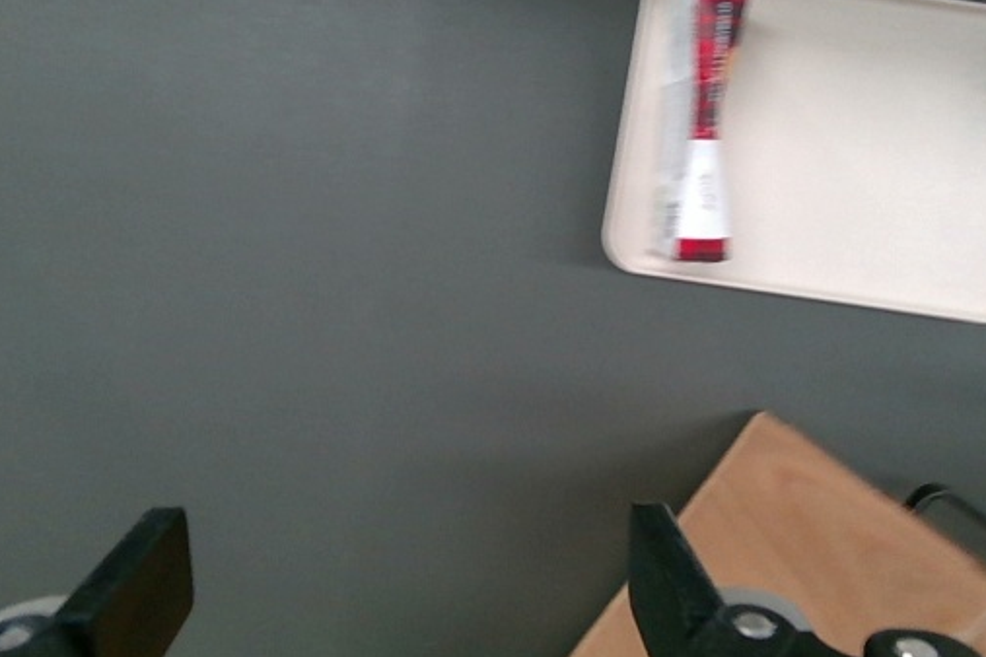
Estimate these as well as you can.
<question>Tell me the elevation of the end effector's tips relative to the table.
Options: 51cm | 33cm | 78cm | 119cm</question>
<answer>51cm</answer>
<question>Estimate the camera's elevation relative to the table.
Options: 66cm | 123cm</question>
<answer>66cm</answer>
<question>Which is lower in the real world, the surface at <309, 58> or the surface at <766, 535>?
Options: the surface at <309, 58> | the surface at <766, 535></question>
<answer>the surface at <309, 58></answer>
